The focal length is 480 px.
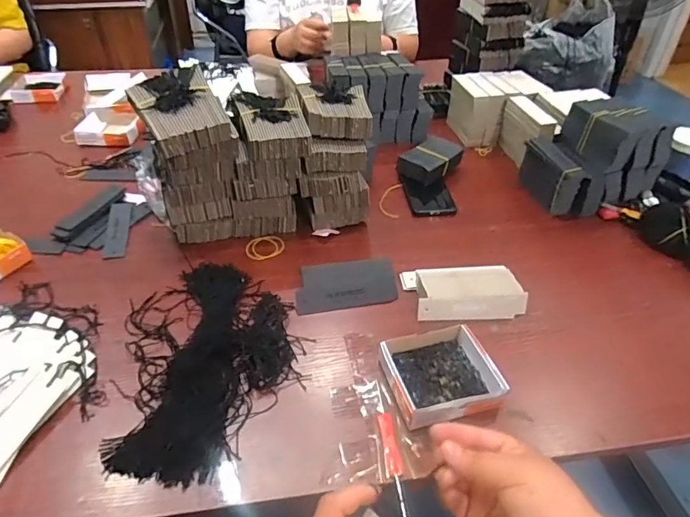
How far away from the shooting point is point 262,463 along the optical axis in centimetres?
48.4

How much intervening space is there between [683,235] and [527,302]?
0.936ft

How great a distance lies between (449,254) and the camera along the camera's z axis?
74.6 cm

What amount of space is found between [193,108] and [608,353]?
1.990ft

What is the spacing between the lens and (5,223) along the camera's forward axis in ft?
2.897

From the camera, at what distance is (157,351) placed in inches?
22.97

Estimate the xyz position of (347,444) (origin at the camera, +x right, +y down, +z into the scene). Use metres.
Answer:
(0.003, 0.189, 0.501)

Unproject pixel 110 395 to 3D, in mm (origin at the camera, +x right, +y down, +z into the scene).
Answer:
(-257, 150, 535)

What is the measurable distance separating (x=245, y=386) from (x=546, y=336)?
1.227 feet

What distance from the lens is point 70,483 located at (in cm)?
45.9

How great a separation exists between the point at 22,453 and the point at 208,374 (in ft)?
0.612

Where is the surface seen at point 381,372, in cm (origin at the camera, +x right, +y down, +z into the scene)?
(4.2, 13.1, 56.5)

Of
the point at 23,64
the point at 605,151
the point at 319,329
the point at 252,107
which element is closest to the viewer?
the point at 319,329

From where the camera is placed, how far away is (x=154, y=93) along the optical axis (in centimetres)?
63.3

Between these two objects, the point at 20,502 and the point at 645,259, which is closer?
the point at 20,502

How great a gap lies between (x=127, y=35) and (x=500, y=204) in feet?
5.714

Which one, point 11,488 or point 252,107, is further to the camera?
point 252,107

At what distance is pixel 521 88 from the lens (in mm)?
999

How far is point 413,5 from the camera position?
1.364 meters

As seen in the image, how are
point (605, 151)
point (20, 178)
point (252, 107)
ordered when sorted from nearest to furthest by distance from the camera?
point (252, 107), point (605, 151), point (20, 178)

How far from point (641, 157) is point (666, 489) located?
821 mm

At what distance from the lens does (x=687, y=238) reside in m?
0.716

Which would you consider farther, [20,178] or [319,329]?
[20,178]
